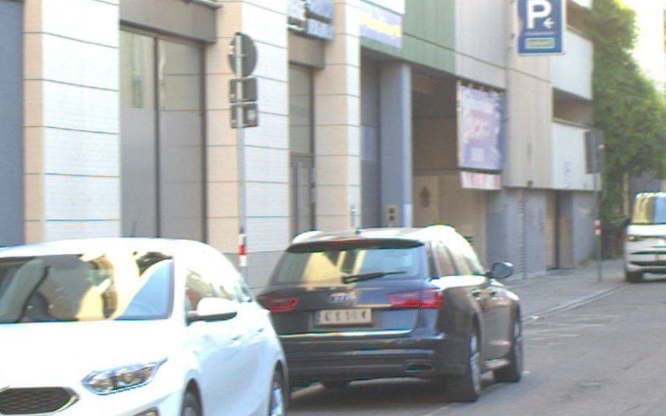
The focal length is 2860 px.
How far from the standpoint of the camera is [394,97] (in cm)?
4647

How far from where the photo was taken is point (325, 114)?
134 ft

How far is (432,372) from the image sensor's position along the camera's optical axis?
23563 mm

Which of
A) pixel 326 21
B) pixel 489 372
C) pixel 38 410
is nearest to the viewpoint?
pixel 38 410

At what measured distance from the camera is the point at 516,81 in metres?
57.9

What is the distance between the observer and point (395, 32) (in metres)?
43.8

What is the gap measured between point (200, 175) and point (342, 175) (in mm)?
6672

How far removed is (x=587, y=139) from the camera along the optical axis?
68.4 metres

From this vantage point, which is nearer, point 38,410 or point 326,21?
point 38,410

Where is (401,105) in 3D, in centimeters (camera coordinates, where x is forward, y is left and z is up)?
(4735, -113, 167)

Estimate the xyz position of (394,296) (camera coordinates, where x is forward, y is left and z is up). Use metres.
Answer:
(23.02, -0.48, -0.70)

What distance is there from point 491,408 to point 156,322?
24.6 feet

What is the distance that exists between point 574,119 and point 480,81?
9721mm

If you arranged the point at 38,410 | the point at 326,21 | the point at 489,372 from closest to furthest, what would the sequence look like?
the point at 38,410 → the point at 489,372 → the point at 326,21

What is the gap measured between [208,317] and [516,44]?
138ft

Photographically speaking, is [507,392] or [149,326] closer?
[149,326]

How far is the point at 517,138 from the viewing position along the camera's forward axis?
57645 mm

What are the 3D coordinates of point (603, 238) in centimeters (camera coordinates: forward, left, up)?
(7315, -686, -77)

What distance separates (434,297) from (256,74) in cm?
1137

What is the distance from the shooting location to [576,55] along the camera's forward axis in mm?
66262

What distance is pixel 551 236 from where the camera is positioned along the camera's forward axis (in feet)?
207

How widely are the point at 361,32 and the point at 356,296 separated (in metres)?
17.8
